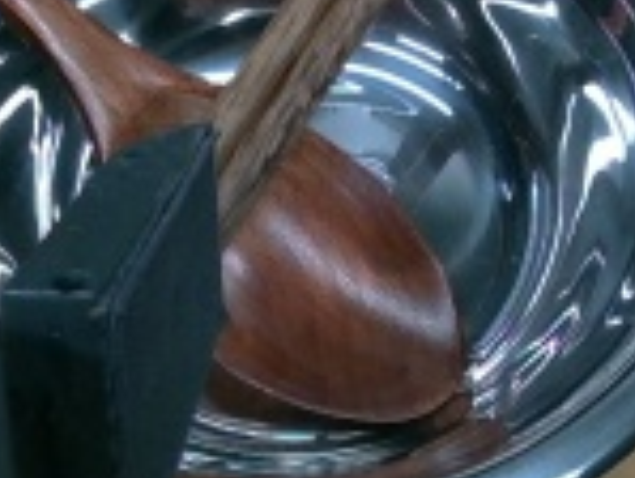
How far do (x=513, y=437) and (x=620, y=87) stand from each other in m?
0.063

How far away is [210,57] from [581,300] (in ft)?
0.274

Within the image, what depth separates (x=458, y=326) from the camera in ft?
0.489

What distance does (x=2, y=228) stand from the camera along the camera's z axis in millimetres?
142

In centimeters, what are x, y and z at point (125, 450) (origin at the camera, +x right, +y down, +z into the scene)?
(-1.5, 1.6, 7.5)

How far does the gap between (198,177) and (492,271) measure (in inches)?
3.01

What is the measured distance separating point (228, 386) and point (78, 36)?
0.190 ft

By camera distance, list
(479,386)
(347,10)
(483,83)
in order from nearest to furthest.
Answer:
(347,10), (479,386), (483,83)

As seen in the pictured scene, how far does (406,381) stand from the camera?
0.143m

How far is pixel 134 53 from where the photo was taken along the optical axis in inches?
5.78

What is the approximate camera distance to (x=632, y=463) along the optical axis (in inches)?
5.78

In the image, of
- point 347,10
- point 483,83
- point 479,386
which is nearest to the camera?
point 347,10

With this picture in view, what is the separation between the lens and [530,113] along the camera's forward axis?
15.7cm

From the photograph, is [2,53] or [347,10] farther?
[2,53]

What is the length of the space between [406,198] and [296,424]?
4.6 cm

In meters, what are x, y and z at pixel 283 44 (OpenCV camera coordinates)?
(-0.004, -0.025, 0.119)

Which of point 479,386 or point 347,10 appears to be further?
point 479,386

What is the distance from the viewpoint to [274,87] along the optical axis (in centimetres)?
11.8

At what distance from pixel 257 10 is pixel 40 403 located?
116mm

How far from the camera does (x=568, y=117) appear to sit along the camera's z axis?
0.150m

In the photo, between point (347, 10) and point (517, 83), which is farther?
point (517, 83)

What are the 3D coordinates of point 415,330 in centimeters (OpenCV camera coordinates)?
(1.5, 1.4, 14.4)

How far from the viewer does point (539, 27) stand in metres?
0.155
